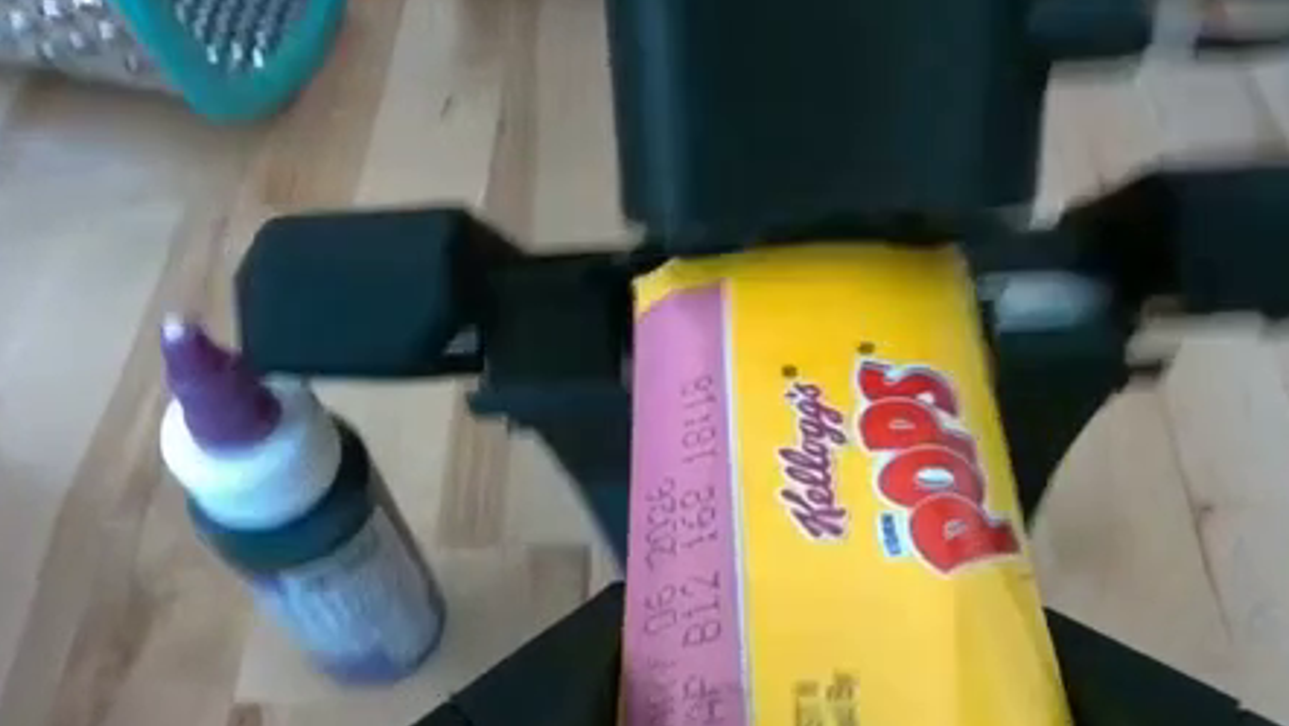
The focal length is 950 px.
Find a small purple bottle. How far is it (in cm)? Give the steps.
Location: (296, 514)
Edge pixels: (222, 555), (356, 438)
Apparent size = sqrt((356 - 222)**2 + (555 - 438)**2) = 178 px
Actual size ~ 3.2 cm
Distance = focal length * actual size / apparent size = 950 * 3.2 / 178 = 17.1 cm
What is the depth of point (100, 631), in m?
0.242
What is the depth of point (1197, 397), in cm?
30.2
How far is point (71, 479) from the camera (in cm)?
26.4
